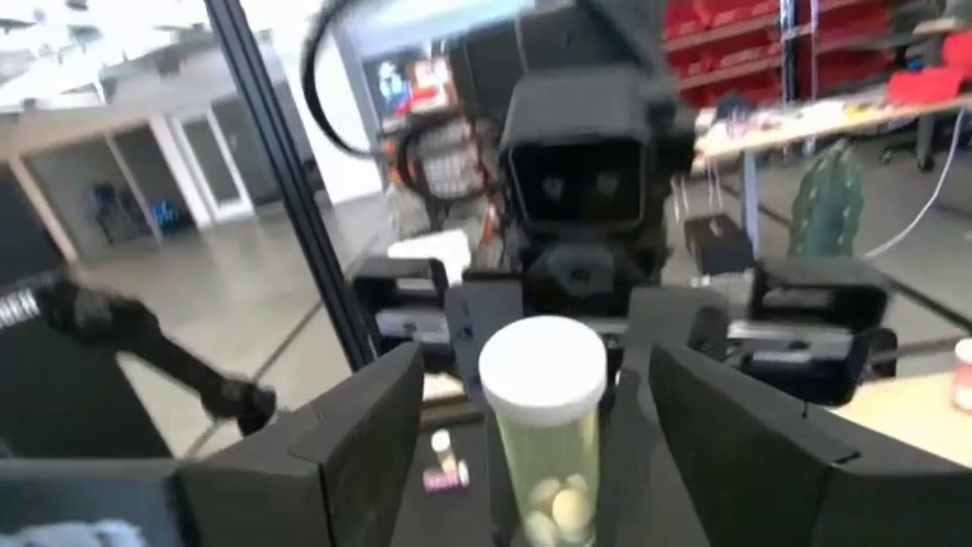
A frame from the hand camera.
Q1. How wide do my fingers need to spread to hold the white cap near (544,354)? Answer in a sentence.
A1. My estimate is 2.8 centimeters.

Q2. Quick one: depth of the white cap near (544,354)? Tell me briefly.
A2. Depth: 11.2 centimeters.

